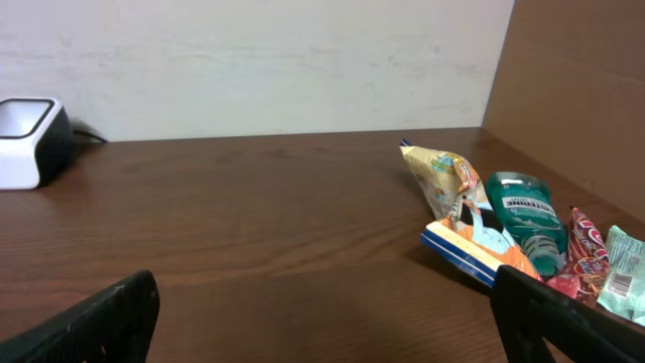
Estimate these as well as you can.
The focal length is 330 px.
Q: which way to nudge the arm for the snack bag @ (448, 182), left or right
Format: JSON
A: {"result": "right"}
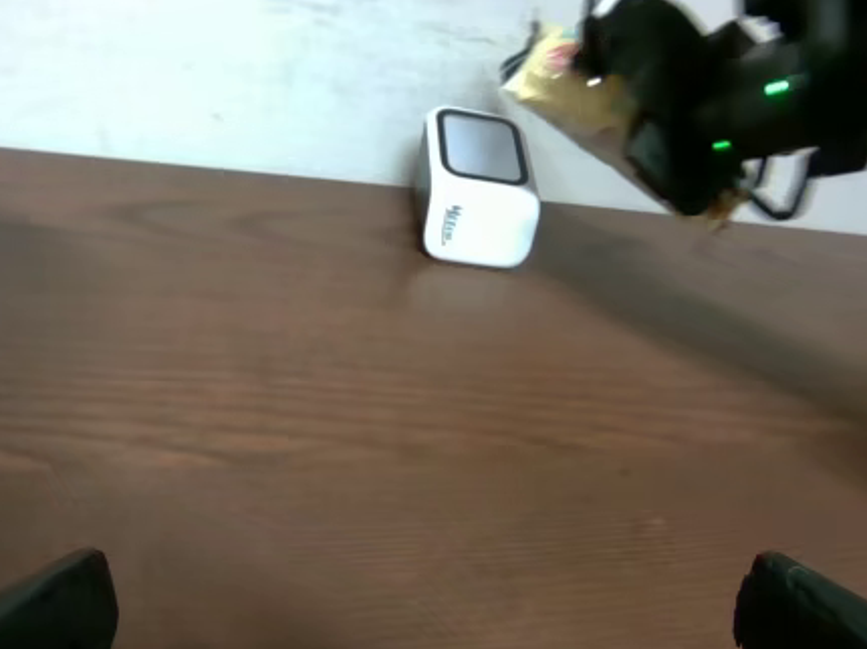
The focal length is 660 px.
Q: which way to nudge the arm for the scanner, left or right
Format: JSON
A: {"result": "right"}
